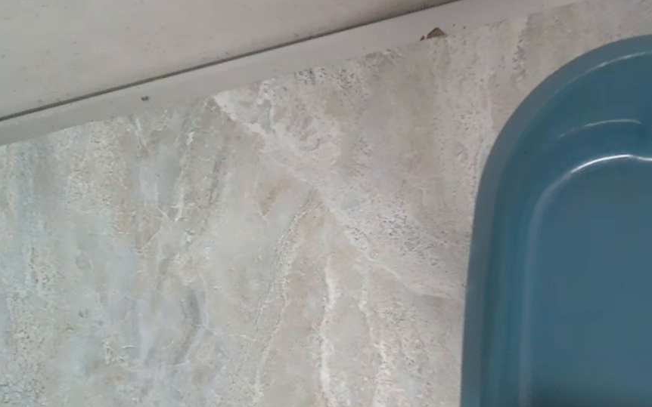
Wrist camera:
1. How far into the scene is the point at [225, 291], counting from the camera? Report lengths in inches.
9 inches
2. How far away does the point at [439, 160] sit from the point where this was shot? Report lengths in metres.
0.21 metres
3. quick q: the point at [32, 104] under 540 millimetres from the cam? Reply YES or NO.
YES
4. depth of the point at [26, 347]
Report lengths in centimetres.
28 centimetres
